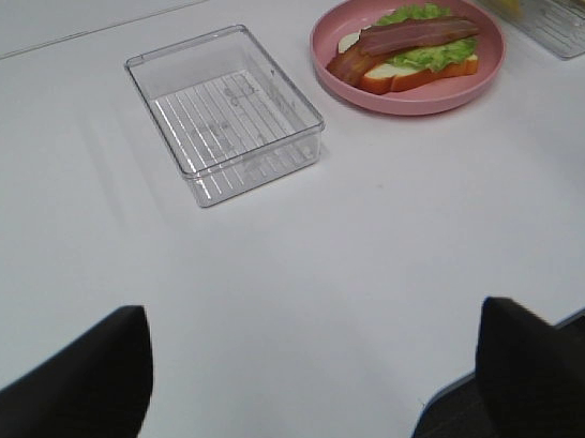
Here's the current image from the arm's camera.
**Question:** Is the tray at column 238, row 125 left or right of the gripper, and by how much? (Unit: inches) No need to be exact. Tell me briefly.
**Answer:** Something like 3 inches left.

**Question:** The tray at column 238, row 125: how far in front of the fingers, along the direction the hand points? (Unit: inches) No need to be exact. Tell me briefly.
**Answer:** Approx. 17 inches.

